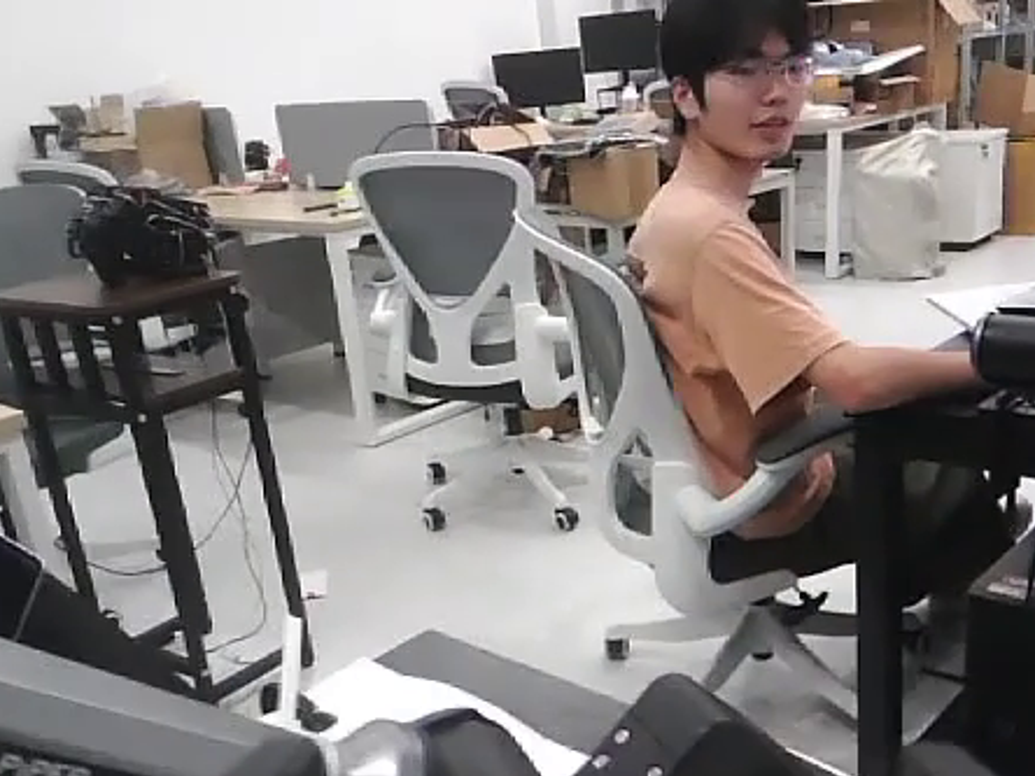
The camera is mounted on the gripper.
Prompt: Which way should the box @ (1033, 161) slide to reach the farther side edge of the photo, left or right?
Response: left

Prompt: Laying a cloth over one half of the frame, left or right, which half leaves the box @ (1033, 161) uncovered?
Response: left

